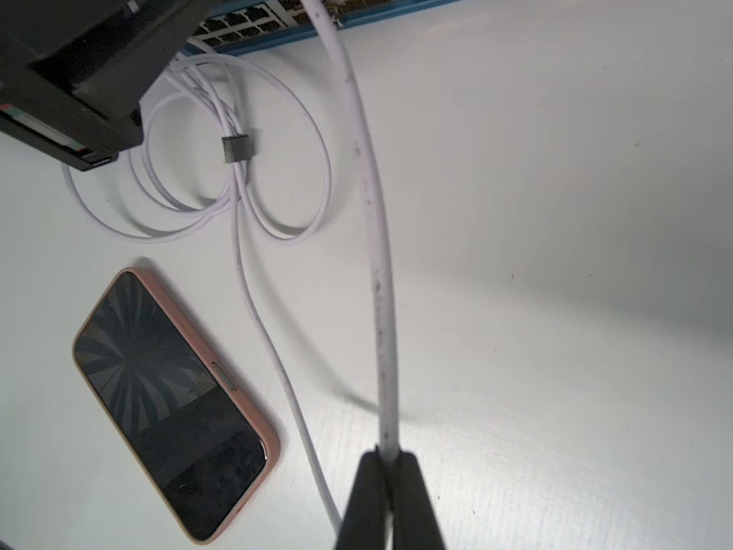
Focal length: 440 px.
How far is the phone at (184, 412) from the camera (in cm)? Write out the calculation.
Real size ≈ 15.1 cm
Edge pixels: (105, 292), (244, 503)
Size in pixels = √((244 − 105)² + (503 − 292)²) = 253 px
Depth = focal length × real size ÷ size in pixels = 440 × 15.1 ÷ 253 = 26.3 cm
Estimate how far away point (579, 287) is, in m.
0.206
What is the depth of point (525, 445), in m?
0.204
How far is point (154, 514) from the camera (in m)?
0.266
